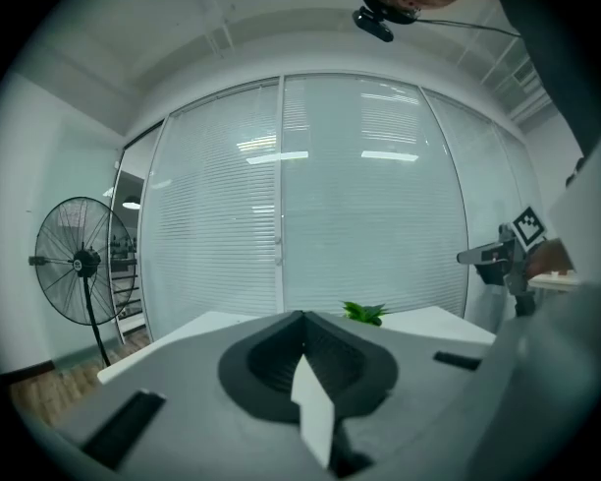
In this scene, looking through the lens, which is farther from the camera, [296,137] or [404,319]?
[296,137]

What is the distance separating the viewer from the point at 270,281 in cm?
67.3

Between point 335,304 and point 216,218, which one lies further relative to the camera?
point 216,218

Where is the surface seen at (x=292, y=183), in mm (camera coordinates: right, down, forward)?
(-42, -278, 694)

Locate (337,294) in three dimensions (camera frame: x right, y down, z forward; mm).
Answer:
(168, 250, 647)

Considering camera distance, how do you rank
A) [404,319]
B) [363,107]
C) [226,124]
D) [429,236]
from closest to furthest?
[404,319] < [429,236] < [363,107] < [226,124]

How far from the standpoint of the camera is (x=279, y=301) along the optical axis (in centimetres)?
66.0

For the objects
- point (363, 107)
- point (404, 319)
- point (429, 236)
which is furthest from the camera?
point (363, 107)

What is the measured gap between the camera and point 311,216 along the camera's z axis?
2.223 feet

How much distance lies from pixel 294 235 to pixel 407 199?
0.600 m

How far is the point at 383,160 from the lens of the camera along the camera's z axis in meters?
0.656

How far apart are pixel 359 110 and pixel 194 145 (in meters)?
1.087

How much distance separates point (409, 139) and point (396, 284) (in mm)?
835

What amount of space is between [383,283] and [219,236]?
84.4 centimetres

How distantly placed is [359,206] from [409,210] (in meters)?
0.265

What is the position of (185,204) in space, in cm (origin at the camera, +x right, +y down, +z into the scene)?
(-69.4, -21.5, 75.4)

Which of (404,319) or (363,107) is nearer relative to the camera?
(404,319)

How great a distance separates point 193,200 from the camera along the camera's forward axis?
0.749 metres

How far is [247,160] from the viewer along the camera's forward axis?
72.7cm

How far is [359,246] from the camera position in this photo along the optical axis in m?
0.649

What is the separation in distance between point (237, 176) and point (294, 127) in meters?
0.420

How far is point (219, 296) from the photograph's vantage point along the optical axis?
0.695 meters

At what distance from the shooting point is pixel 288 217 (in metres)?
0.687
